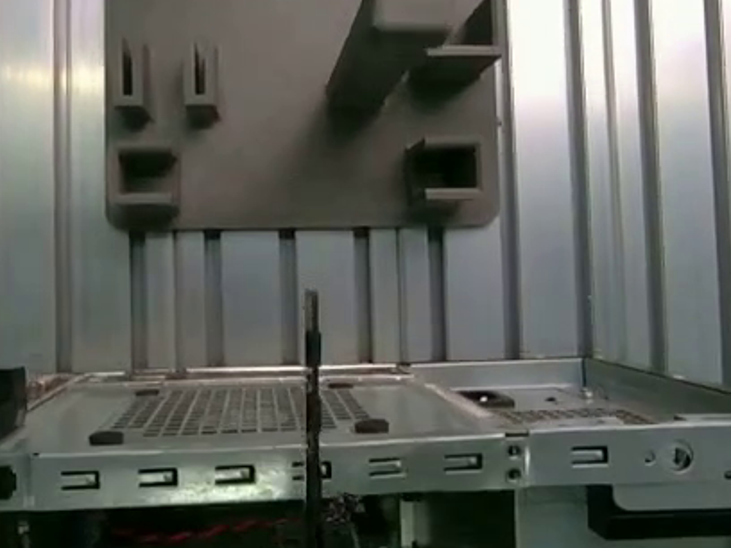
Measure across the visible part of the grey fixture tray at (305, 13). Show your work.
Physical size ≈ 19.9 cm
Opposite edges: (107, 22), (500, 17)
Size in the image = √((500 - 107)² + (22 - 17)²) = 393 px
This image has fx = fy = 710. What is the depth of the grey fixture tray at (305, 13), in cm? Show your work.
Depth = focal length × physical size / size in the image = 710 × 19.9 / 393 = 36.0 cm
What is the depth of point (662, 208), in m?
0.379
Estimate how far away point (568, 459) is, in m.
0.208
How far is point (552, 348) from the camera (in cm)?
37.4
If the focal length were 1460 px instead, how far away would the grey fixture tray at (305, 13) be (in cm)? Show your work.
Depth = focal length × physical size / size in the image = 1460 × 19.9 / 393 = 73.9 cm
